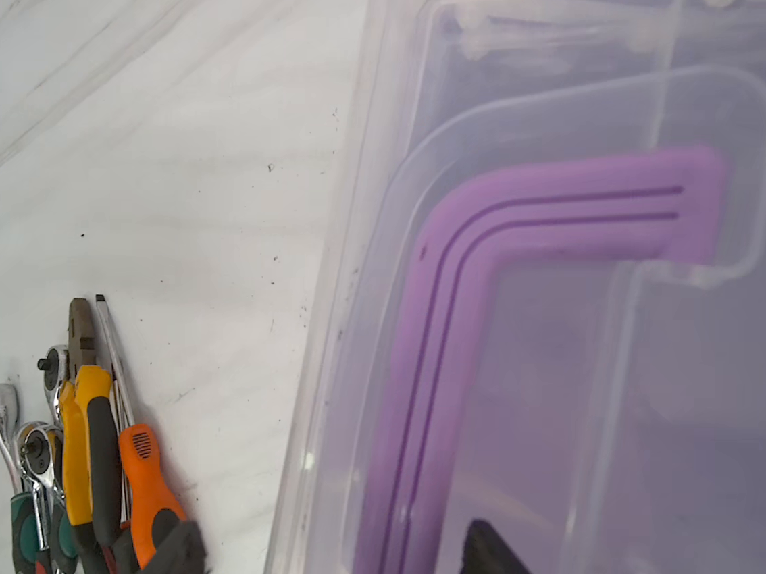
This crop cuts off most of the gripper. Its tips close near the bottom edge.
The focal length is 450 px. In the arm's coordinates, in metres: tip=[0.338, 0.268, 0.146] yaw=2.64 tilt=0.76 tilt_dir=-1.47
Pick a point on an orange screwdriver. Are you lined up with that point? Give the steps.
Orange screwdriver: pixel (156, 512)
Where the gripper would land if lowered vertically: (462, 445)
Gap right in the image: about -0.177 m
Gap up in the image: about -0.047 m
Image right, in the arm's axes = (cos(yaw), sin(yaw)) = (cos(2.64), sin(2.64)) = (-0.877, 0.481)
Image up, in the arm's axes = (-sin(yaw), cos(yaw)) = (-0.481, -0.877)
Move = gap right * image right + gap up * image up = -0.177 * (-0.877, 0.481) + (-0.047) * (-0.481, -0.877) = (0.178, -0.044) m
Goal = tip + move = (0.338, 0.268) + (0.178, -0.044) = (0.516, 0.224) m
Length of the move = sqrt(0.178^2 + (-0.044)^2) = 0.183 m
Lined up (within 0.02 m)? 0.183 >= 0.02, so no
